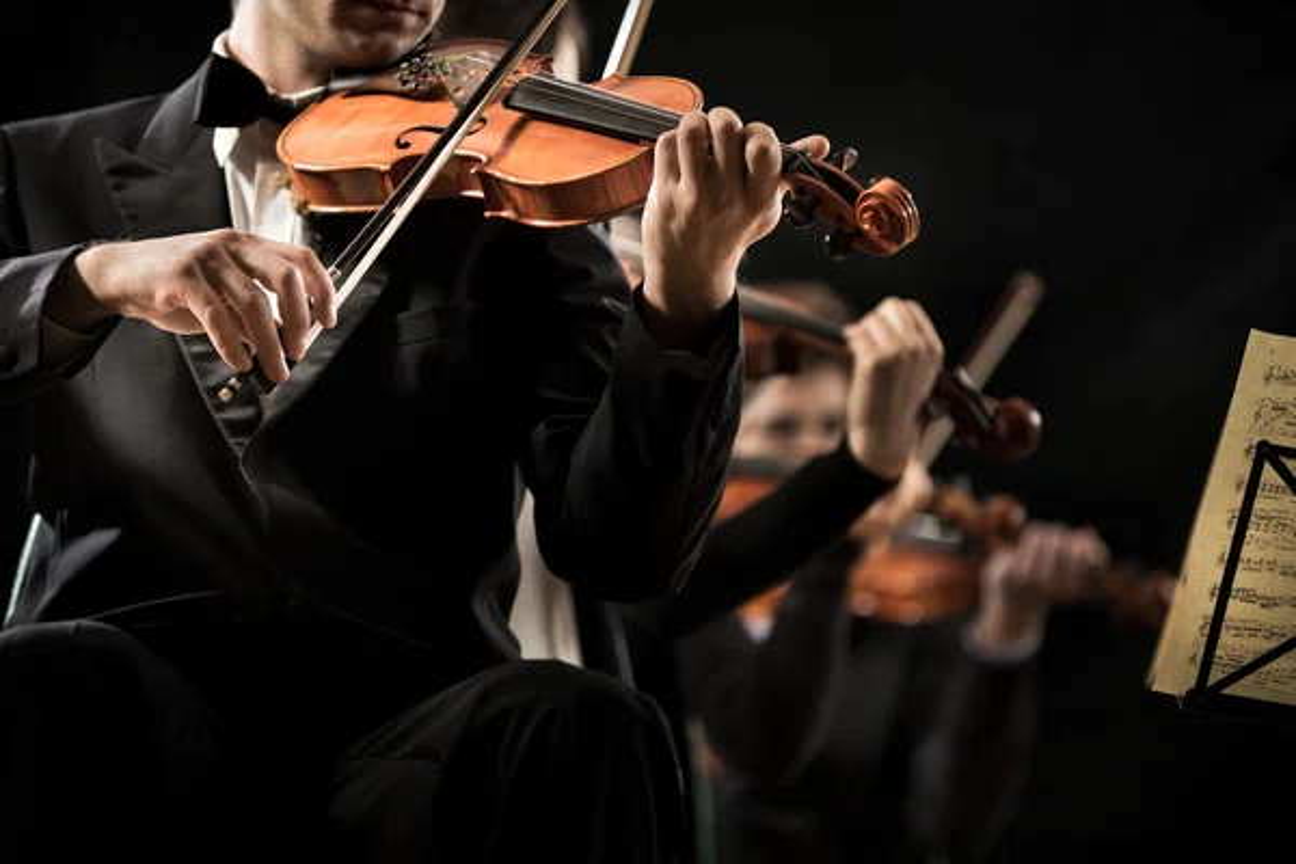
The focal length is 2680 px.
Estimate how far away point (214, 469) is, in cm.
209.5
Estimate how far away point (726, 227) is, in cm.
192.8
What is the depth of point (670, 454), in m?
1.953
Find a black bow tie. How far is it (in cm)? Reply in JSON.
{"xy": [236, 96], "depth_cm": 215.2}
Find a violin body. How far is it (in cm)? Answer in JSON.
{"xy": [545, 147], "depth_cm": 204.2}
